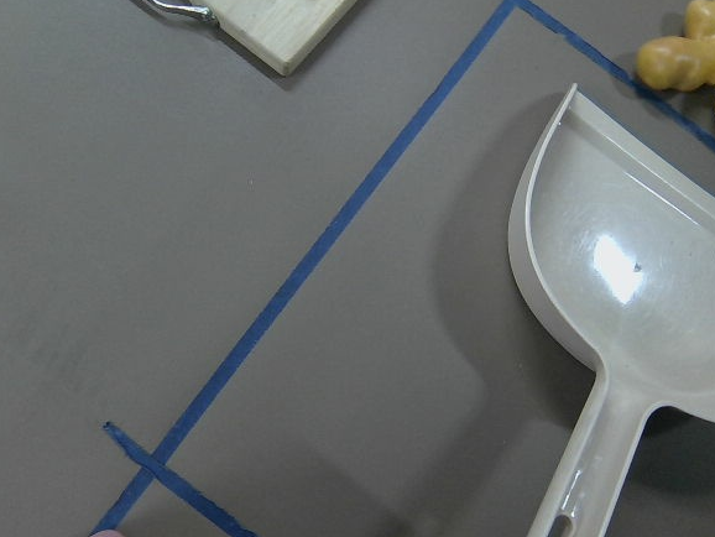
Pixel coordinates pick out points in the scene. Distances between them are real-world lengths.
- what is distance between pixel 437,133 and pixel 158,259
- That's roughly 20.0cm.
- Is pixel 437,133 out past 82cm from the camera? True or false?
- false
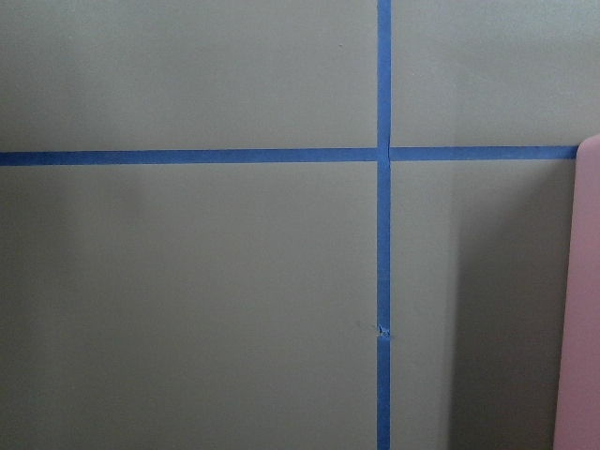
- what is distance between pixel 327,268 and pixel 204,137
- That's roughly 13.4cm.
- Is pixel 327,268 out past 80cm from the camera? True or false?
- false
